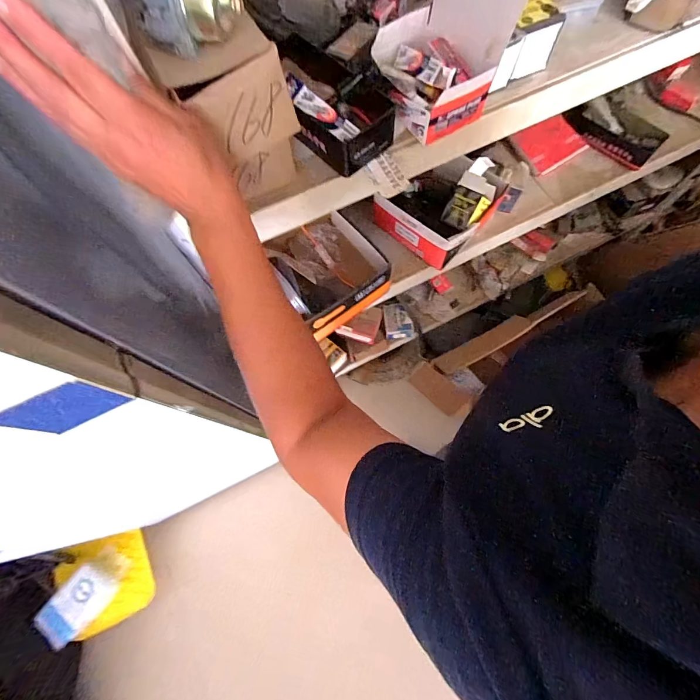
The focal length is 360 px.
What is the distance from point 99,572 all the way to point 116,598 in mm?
92

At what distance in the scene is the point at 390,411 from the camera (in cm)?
134.4

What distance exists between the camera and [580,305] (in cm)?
111.4

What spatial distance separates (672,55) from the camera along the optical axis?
533mm

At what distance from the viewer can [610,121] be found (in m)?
0.85

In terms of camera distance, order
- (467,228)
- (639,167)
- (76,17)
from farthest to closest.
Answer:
(639,167) > (467,228) > (76,17)

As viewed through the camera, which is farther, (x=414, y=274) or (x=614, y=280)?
(x=614, y=280)

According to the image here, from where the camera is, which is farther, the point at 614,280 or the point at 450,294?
the point at 614,280

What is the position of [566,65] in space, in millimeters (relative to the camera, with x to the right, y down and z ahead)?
(296, -388, 490)

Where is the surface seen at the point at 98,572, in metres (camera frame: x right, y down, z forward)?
(-0.758, 0.672, 1.082)

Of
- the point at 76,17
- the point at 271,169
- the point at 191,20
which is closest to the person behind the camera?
the point at 76,17

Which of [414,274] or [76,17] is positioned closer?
[76,17]

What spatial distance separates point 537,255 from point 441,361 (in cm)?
54.3

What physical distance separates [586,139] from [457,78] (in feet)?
2.20

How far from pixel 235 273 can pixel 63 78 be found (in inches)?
6.33

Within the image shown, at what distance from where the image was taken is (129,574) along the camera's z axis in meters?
1.13

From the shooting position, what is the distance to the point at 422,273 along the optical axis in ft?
2.65

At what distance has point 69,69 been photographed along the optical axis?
0.737 feet

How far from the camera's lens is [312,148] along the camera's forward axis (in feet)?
1.48

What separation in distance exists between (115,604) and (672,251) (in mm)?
2186

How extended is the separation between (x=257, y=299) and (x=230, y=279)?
2.8 centimetres

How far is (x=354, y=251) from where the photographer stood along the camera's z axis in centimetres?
78.9

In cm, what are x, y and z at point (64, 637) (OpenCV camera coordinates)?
(-79.8, 80.4, 100.3)
